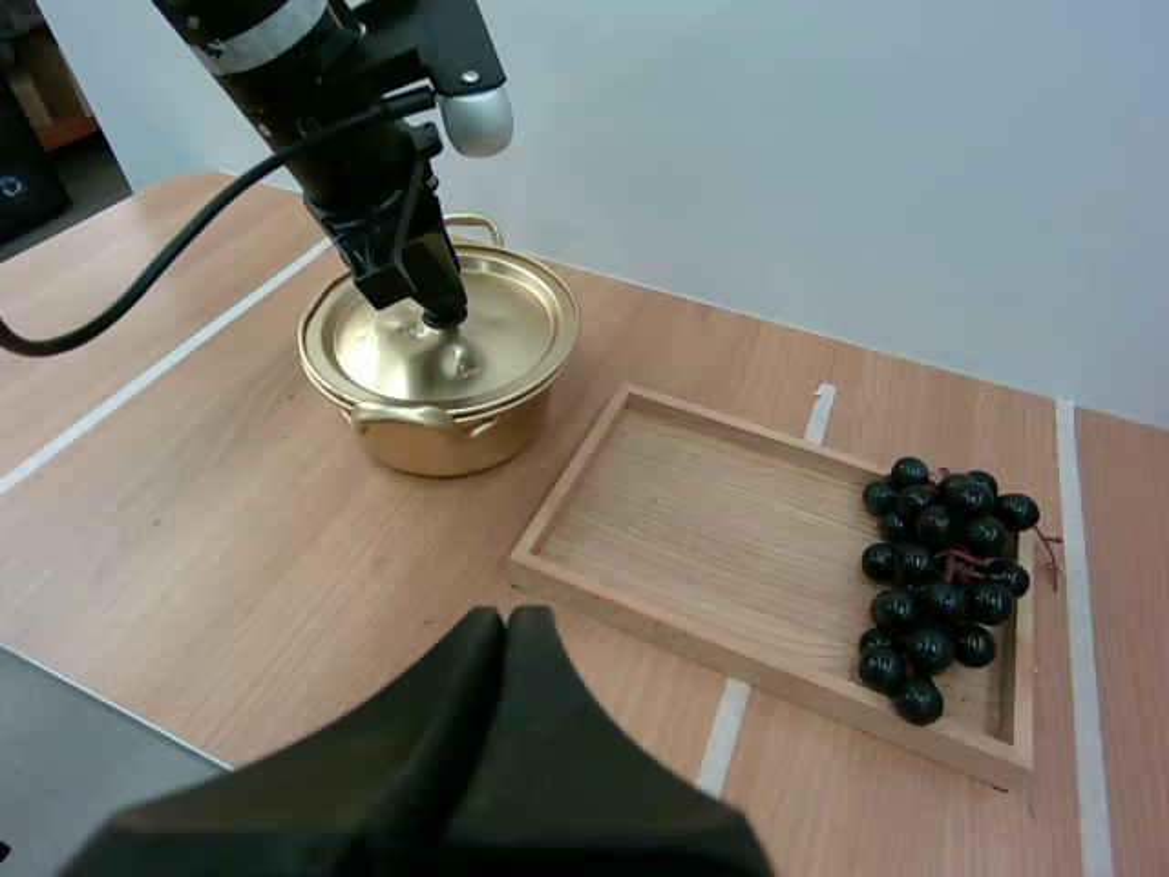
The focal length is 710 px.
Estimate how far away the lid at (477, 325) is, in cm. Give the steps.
Actual span ≈ 16.5 cm
Endpoints: (310, 373), (573, 299)
Span in the image = √((573 - 310)² + (373 - 299)²) = 273 px
Depth = focal length × actual span / span in the image = 710 × 16.5 / 273 = 42.9 cm
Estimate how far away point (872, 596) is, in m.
0.385
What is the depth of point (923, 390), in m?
0.520
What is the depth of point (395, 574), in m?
0.395
